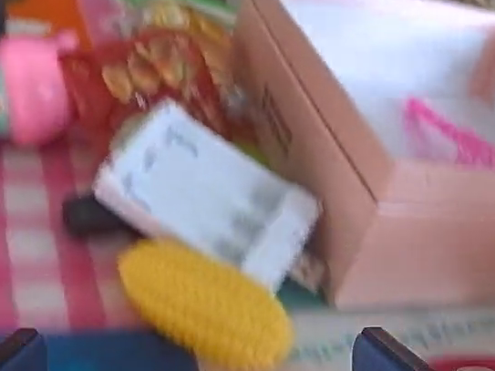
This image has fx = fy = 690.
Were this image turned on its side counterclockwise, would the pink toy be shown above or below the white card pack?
below
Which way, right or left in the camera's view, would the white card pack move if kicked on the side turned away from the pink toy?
left
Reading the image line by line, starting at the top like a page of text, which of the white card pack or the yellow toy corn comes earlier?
the white card pack
